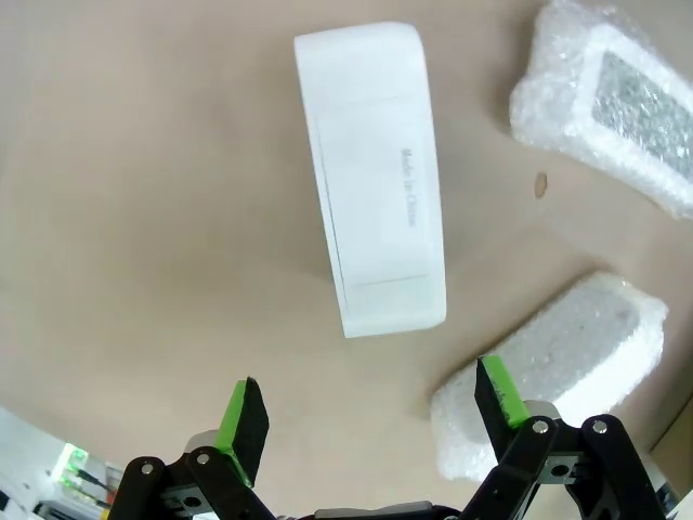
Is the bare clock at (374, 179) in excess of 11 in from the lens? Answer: Nope
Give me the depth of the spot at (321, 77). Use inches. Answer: It's roughly 5.1 in from the lens.
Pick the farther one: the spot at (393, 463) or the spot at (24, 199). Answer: That's the spot at (393, 463).
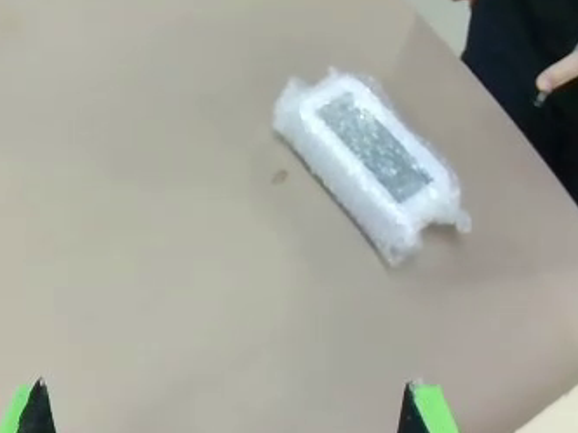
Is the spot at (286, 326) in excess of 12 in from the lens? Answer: Yep
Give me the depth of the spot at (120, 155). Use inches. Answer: It's roughly 21.7 in from the lens.
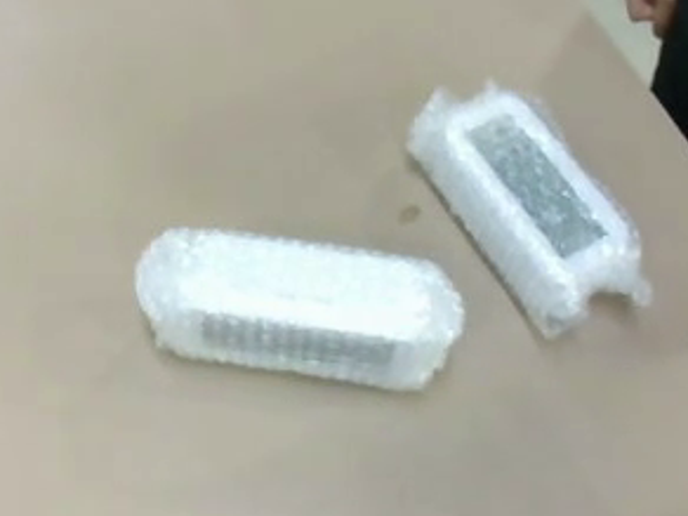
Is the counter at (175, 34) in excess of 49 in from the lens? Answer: Nope
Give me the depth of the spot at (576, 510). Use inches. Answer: It's roughly 19.1 in from the lens.
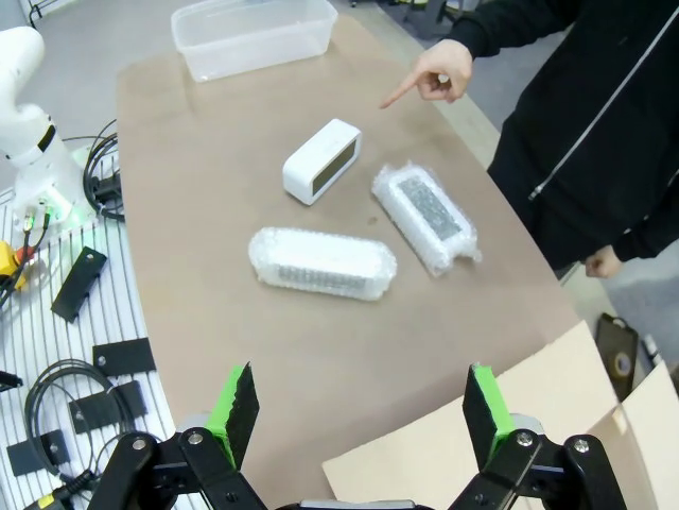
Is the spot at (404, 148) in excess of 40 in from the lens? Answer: Nope
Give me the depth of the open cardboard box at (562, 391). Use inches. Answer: It's roughly 14.2 in from the lens.
